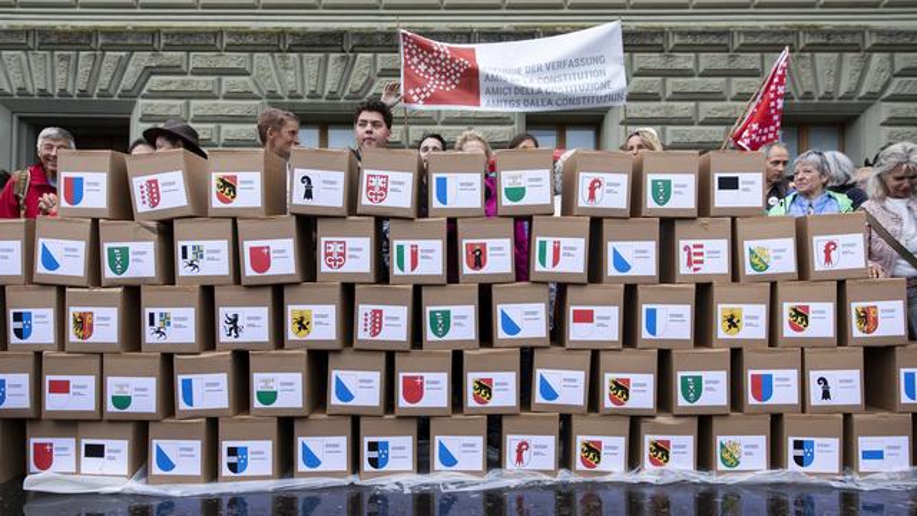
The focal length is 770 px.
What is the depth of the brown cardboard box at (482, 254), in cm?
368.0
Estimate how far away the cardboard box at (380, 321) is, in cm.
365.2
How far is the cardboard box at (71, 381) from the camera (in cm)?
366.4
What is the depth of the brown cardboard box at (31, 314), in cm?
368.0
